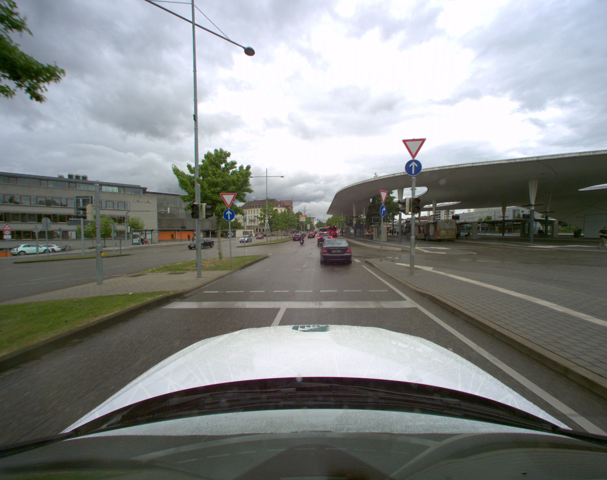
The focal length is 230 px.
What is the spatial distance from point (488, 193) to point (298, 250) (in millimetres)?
32000

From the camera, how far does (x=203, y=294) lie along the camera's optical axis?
621 cm

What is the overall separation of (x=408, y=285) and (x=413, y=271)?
2004 mm

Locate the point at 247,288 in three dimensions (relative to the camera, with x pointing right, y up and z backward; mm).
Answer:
(-1824, -1486, -6912)

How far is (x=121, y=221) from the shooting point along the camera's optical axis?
5074 cm

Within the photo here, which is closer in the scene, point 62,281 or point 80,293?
point 80,293

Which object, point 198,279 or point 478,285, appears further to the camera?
point 198,279

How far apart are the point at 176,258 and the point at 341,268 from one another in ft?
43.8

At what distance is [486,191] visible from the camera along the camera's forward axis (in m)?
32.9

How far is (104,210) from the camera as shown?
4906 centimetres

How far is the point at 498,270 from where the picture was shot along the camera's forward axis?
875 centimetres

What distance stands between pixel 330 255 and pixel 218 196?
7155 millimetres

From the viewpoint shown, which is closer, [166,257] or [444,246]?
[166,257]

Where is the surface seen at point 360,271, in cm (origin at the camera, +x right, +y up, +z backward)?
(222, -134, -954)

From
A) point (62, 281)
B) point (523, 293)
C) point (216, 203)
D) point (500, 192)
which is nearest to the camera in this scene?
point (523, 293)

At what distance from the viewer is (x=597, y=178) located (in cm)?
2455

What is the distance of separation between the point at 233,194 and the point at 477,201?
5117 centimetres

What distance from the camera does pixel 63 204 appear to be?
4567 cm

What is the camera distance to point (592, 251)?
1518 centimetres

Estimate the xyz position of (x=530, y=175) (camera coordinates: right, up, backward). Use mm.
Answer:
(22814, 6395, -23284)

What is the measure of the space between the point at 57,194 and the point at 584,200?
97526 millimetres

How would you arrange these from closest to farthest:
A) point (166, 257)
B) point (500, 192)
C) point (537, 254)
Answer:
point (537, 254), point (166, 257), point (500, 192)

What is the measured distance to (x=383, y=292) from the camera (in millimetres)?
6032
